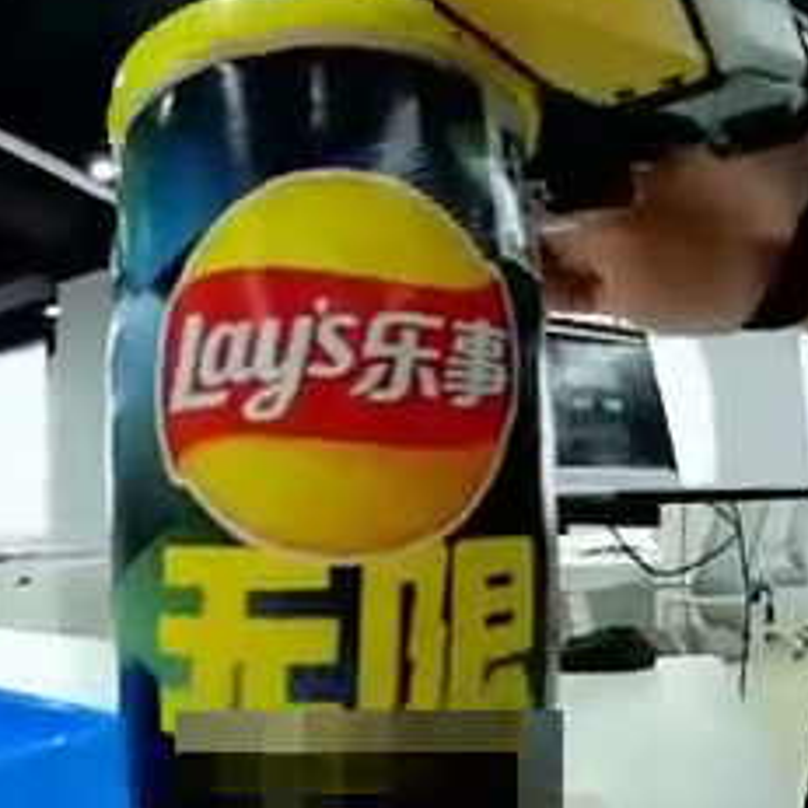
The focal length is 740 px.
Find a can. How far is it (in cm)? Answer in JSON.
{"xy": [334, 505], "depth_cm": 8.3}
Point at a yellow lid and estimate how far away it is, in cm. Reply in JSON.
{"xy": [302, 15], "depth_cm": 8.3}
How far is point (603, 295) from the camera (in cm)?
22.3
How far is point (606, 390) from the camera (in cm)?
98.0
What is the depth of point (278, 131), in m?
0.083
